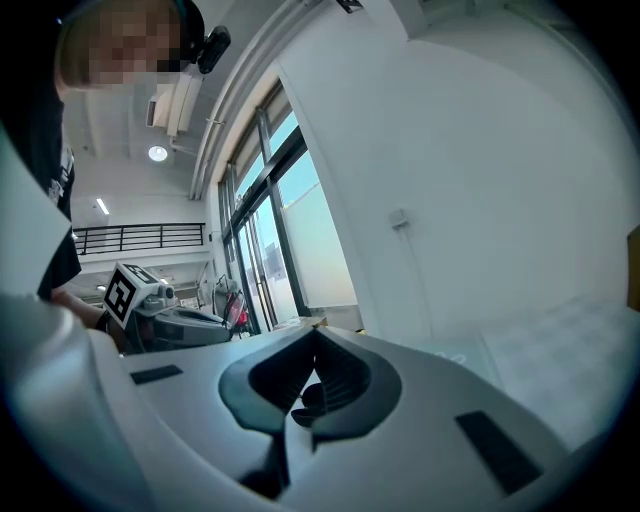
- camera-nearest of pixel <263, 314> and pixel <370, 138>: Pixel <370, 138>
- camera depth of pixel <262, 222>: 7.1 feet
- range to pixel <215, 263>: 10.4 feet
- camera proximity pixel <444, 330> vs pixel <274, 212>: Pixel <444, 330>
